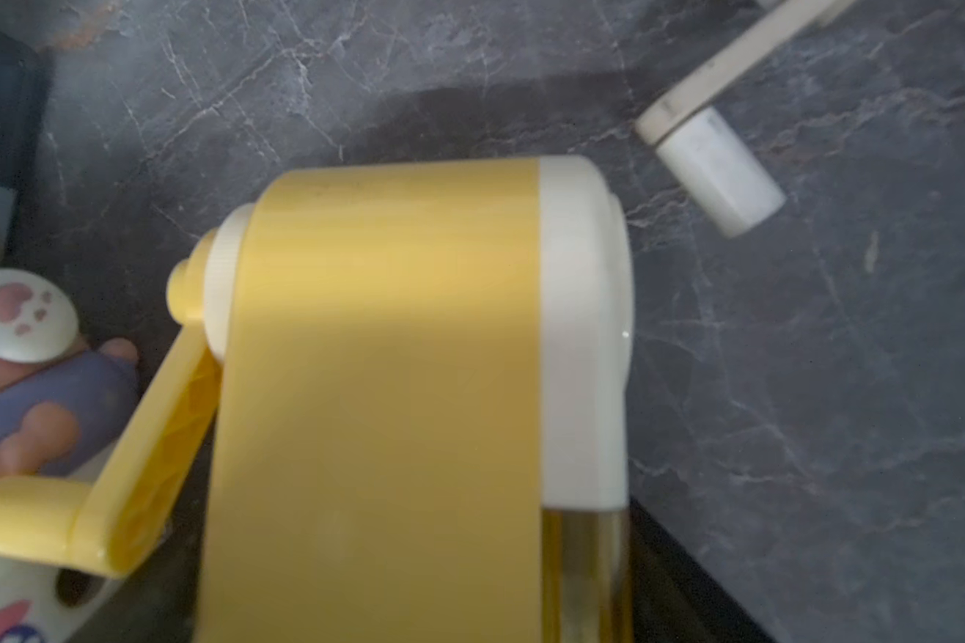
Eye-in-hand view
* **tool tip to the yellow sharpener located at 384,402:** 1.6 inches
